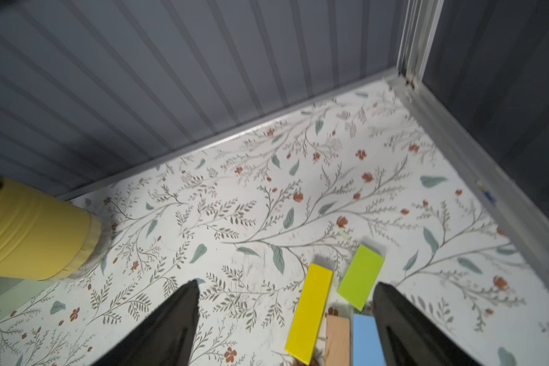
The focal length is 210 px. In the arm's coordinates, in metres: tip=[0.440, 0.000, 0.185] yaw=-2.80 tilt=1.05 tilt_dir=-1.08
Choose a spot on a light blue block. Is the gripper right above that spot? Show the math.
Light blue block: at (367, 347)
Where the gripper would land: (329, 309)
Gap right in the image ≈ 0.035 m
Gap up in the image ≈ -0.030 m
Image right, in the arm's axes = (cos(yaw), sin(yaw)) = (cos(-2.80), sin(-2.80)) = (-0.942, -0.335)
Image up, in the arm's axes = (-sin(yaw), cos(yaw)) = (0.335, -0.942)
Move = gap right × image right + gap up × image up = 0.035 × (-0.942, -0.335) + (-0.030) × (0.335, -0.942) = (-0.043, 0.017) m
New position = tip + move = (0.440, 0.000) + (-0.043, 0.017) = (0.397, 0.017) m
Distance to move = √((-0.043)² + 0.017²) = 0.046 m
Lined up (within 0.02 m)? 0.046 ≥ 0.02, so no
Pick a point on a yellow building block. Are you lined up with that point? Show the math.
Yellow building block: at (302, 335)
Where the gripper would land: (329, 309)
Gap right in the image ≈ -0.031 m
Gap up in the image ≈ -0.023 m
Image right, in the arm's axes = (cos(yaw), sin(yaw)) = (cos(-2.80), sin(-2.80)) = (-0.942, -0.335)
Image up, in the arm's axes = (-sin(yaw), cos(yaw)) = (0.335, -0.942)
Move = gap right × image right + gap up × image up = -0.031 × (-0.942, -0.335) + (-0.023) × (0.335, -0.942) = (0.021, 0.032) m
New position = tip + move = (0.440, 0.000) + (0.021, 0.032) = (0.461, 0.032) m
Distance to move = √(0.021² + 0.032²) = 0.038 m
Lined up (within 0.02 m)? 0.038 ≥ 0.02, so no
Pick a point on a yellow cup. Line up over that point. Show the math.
Yellow cup: at (50, 232)
Where the gripper would land: (329, 309)
Gap right in the image ≈ -0.376 m
Gap up in the image ≈ 0.086 m
Image right, in the arm's axes = (cos(yaw), sin(yaw)) = (cos(-2.80), sin(-2.80)) = (-0.942, -0.335)
Image up, in the arm's axes = (-sin(yaw), cos(yaw)) = (0.335, -0.942)
Move = gap right × image right + gap up × image up = -0.376 × (-0.942, -0.335) + 0.086 × (0.335, -0.942) = (0.383, 0.045) m
New position = tip + move = (0.440, 0.000) + (0.383, 0.045) = (0.823, 0.045) m
Distance to move = √(0.383² + 0.045²) = 0.386 m
Already lined up (within 0.02 m)? 0.386 ≥ 0.02, so no
